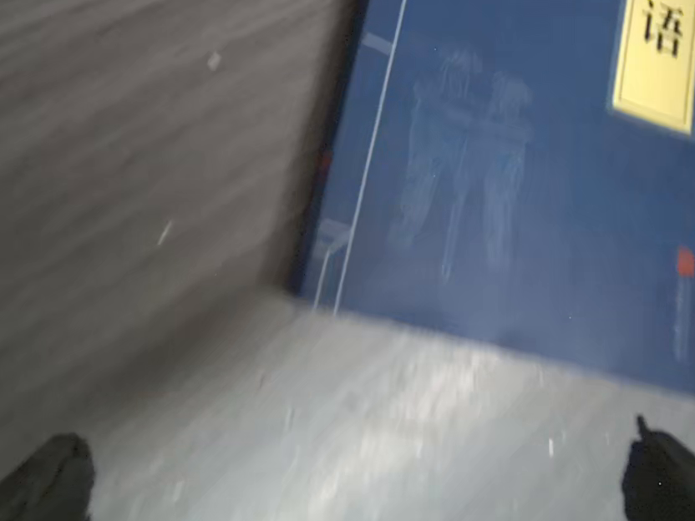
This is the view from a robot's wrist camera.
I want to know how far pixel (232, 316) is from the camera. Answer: Approximately 14.8 centimetres.
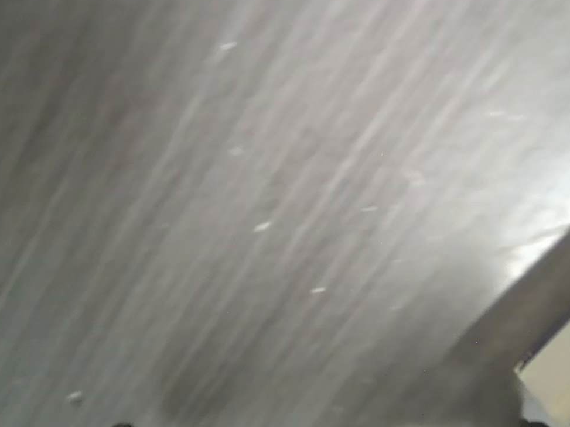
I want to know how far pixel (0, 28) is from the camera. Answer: Approximately 9.6 centimetres.
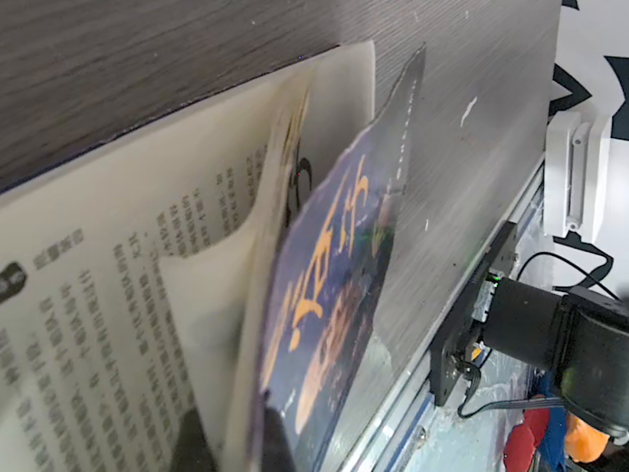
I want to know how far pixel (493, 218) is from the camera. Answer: Approximately 54.4 centimetres.
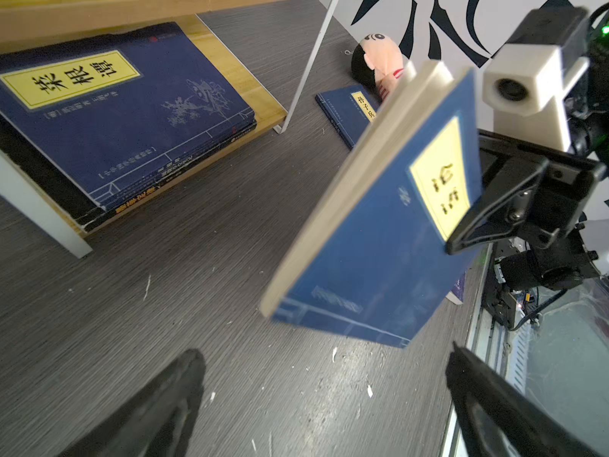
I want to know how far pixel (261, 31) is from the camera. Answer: Approximately 49.2 centimetres.
